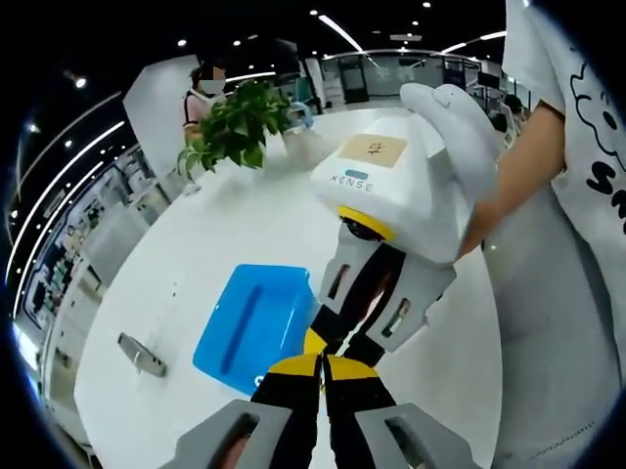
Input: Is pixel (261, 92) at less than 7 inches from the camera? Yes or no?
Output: no
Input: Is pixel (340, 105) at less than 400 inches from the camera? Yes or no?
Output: yes
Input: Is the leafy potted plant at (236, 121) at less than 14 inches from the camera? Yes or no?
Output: no
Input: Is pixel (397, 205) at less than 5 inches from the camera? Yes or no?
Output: yes
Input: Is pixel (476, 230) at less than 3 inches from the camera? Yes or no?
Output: no
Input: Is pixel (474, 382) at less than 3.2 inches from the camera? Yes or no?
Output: no
